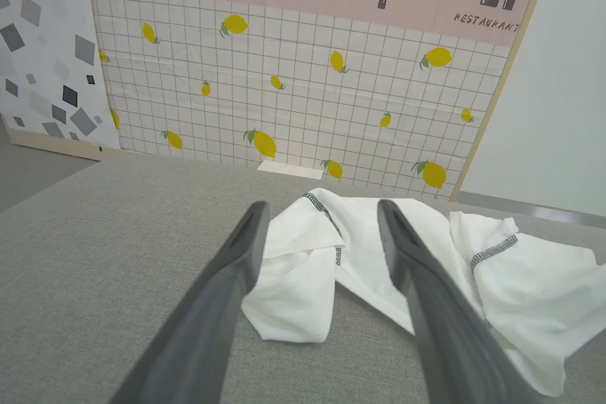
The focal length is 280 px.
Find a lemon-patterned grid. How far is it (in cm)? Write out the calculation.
Position in the image: (317, 104)
Edge pixels: (104, 63), (480, 124)
Apparent span = √((480 − 104)² + (124 − 63)²) = 381 px
Real span ≈ 124.7 cm
Depth = focal length × real span / apparent span = 280 × 124.7 / 381 = 91.6 cm
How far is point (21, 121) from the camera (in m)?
1.094
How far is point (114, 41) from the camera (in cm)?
89.0
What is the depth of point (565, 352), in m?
0.207
